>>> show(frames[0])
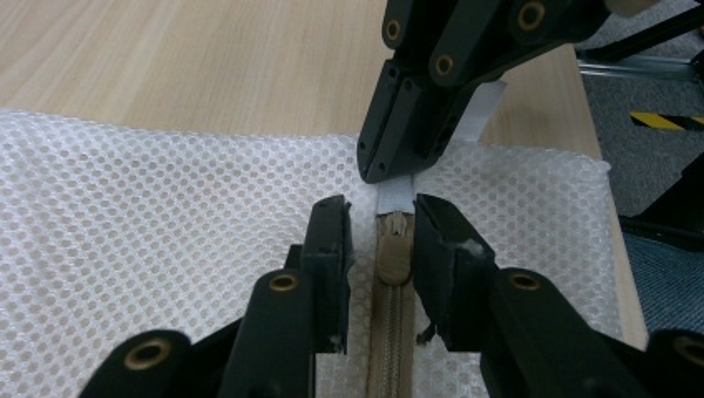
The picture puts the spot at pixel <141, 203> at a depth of 0.123 metres.
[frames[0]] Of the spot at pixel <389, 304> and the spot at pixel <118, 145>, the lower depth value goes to the spot at pixel <389, 304>.
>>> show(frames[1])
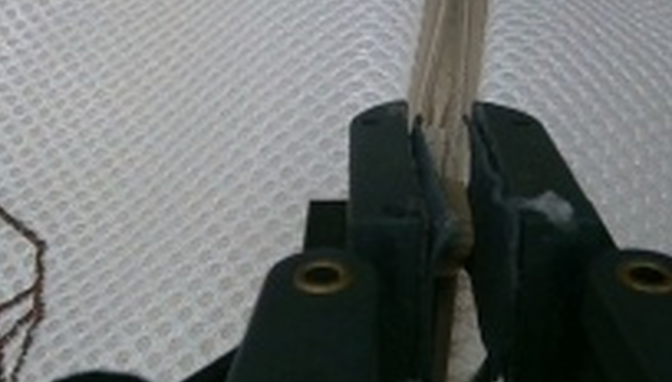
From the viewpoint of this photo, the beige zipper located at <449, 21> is 0.167 metres away.
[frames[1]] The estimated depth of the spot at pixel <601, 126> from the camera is 0.149 metres.
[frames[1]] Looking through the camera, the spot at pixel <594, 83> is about 0.153 metres away.
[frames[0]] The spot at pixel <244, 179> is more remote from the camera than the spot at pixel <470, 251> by 0.060 metres.
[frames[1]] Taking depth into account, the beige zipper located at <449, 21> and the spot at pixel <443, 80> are 0.017 metres apart.
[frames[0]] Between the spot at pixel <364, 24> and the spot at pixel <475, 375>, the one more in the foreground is the spot at pixel <475, 375>.
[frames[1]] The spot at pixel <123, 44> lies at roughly 0.174 metres from the camera.
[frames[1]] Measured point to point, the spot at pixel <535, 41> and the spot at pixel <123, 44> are 0.098 metres apart.
